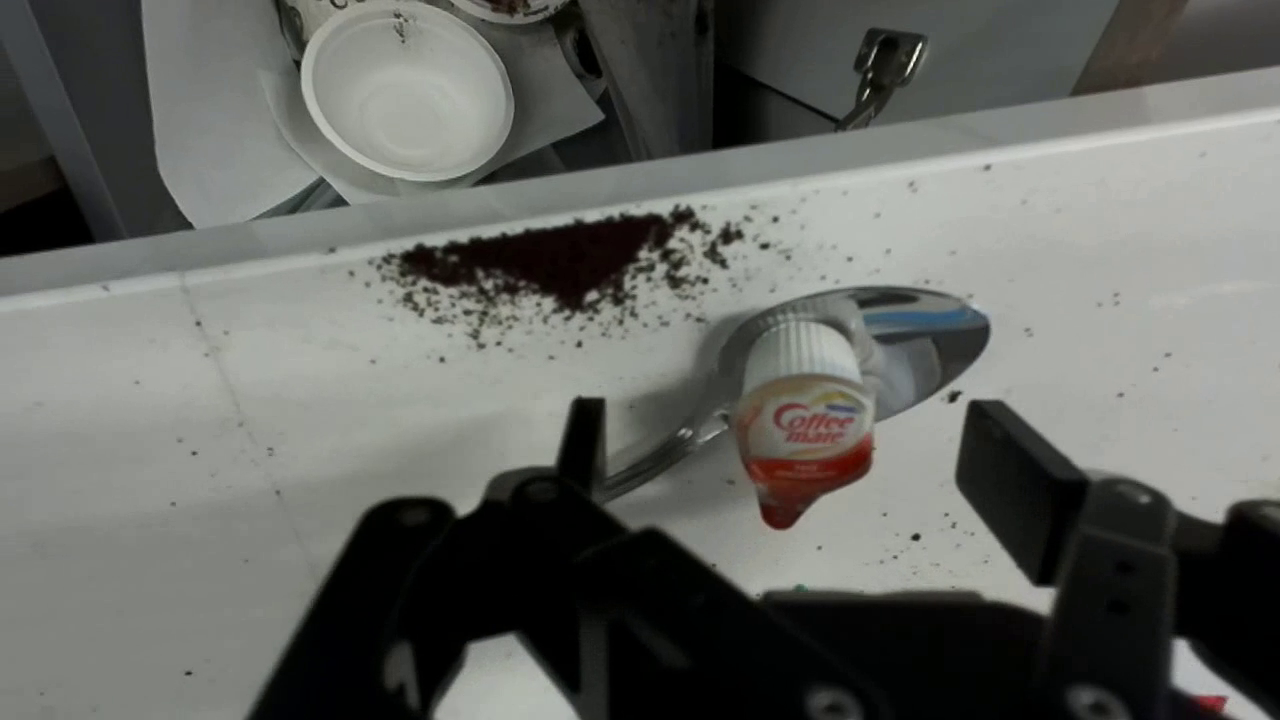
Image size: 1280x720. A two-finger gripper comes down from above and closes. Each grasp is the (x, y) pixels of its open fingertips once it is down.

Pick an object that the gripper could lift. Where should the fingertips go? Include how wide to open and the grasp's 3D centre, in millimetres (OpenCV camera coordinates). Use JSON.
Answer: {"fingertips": [[657, 390], [950, 391]], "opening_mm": 75, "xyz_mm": [40, 7, 183]}

